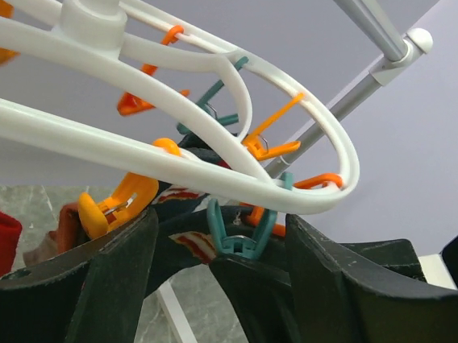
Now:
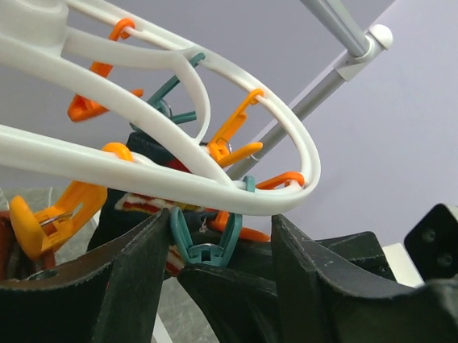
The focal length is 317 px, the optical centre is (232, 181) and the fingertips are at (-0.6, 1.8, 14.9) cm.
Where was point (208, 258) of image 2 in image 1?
[240, 250]
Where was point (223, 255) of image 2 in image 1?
[255, 248]
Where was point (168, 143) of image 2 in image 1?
[211, 141]
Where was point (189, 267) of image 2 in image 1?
[221, 257]
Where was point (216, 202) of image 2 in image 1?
[255, 198]
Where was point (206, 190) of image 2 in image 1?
[247, 186]
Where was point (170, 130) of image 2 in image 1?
[214, 128]
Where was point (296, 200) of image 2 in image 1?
[334, 201]
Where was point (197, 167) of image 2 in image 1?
[238, 164]
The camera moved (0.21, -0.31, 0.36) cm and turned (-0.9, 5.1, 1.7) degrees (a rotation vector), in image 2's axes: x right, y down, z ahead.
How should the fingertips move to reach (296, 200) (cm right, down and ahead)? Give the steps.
Same point in image 1: (334, 201)
Lens distortion: small
With the camera's turn undone = (334, 201) rotated by (0.9, -5.1, -1.7) degrees = (304, 193)
Shift in x = 304 - 296 = 8 px, too small to triangulate
Depth ≈ 15.2 cm
Right of the camera = (x - centre x) × depth / focal length = (296 - 232) × 15.2 / 317 = 3.1 cm
Down from the camera = (y - centre y) × depth / focal length = (200 - 181) × 15.2 / 317 = 0.9 cm
Offset = (right, down, depth) - fingertips = (3.1, 0.9, 15.2) - (-0.6, 1.8, 14.9) = (3.7, -0.9, 0.3) cm
If I closed now, would that point be between the fingertips? maybe
